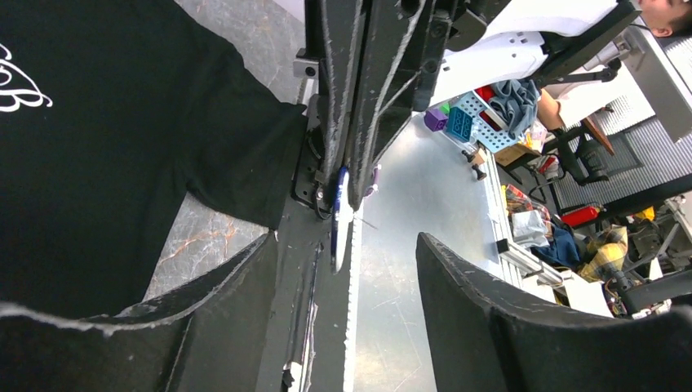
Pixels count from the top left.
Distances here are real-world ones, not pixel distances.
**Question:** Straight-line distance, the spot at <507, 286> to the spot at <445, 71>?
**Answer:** approximately 36.5 cm

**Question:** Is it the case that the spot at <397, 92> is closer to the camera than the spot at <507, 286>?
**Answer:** nope

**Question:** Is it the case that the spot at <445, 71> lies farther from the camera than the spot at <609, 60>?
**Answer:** nope

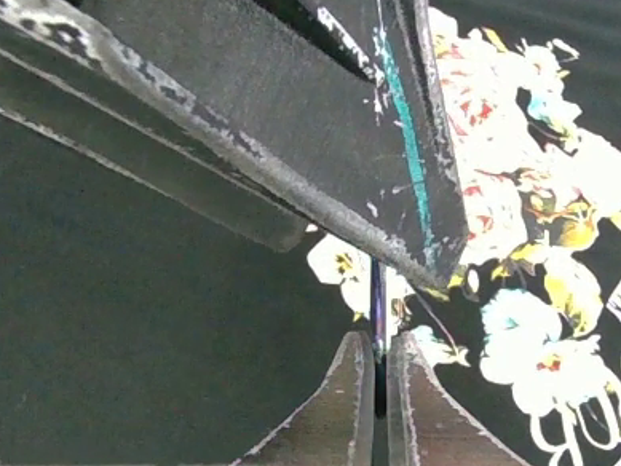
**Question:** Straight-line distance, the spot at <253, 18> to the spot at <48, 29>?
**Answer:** approximately 3.0 cm

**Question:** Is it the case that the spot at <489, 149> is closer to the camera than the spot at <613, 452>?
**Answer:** nope

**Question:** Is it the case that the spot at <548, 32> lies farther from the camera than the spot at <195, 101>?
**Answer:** yep

